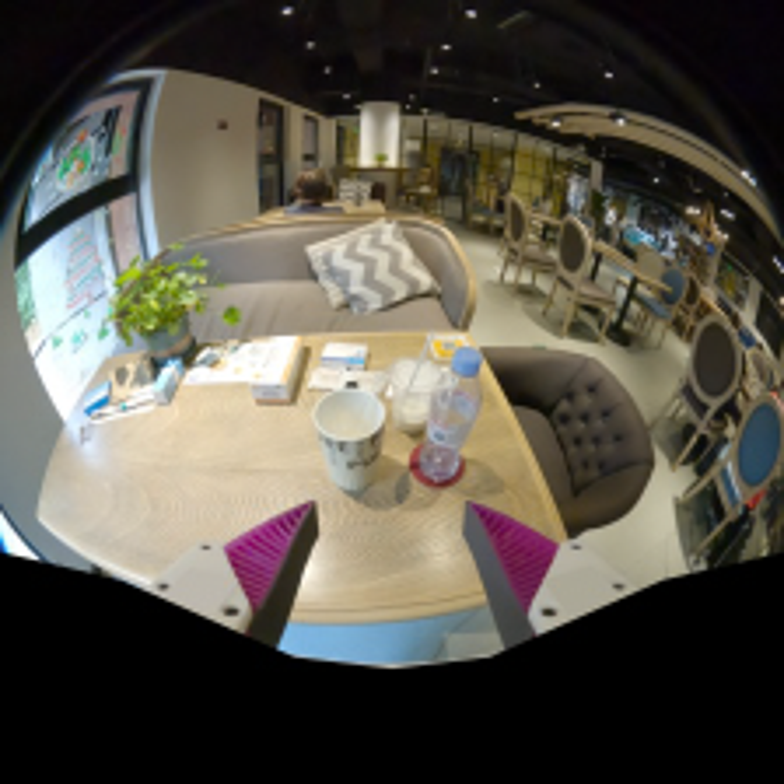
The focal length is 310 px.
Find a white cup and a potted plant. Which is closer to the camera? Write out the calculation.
White cup: at (348, 421), depth ≈ 41.9 cm
Potted plant: at (152, 299), depth ≈ 48.6 cm
Comparison: 41.9 < 48.6
Closer to the camera: white cup
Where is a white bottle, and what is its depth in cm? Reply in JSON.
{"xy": [456, 404], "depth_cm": 32.9}
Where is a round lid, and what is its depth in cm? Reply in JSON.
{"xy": [467, 362], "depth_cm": 30.3}
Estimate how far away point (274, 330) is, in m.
1.163
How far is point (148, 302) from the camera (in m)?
0.486
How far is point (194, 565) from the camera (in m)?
0.073
